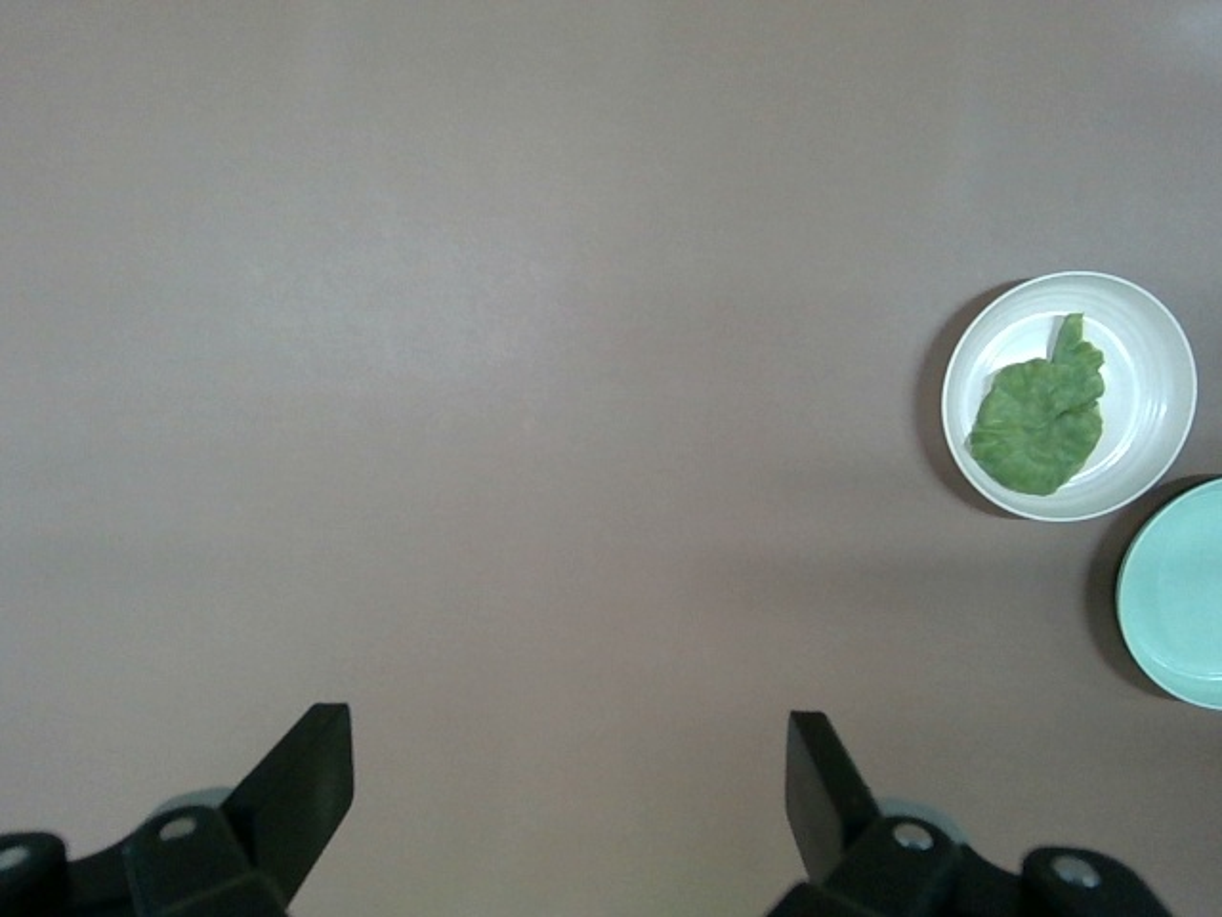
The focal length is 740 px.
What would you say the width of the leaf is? 0.117m
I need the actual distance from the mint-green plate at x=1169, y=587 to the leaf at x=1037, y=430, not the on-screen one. 0.179m
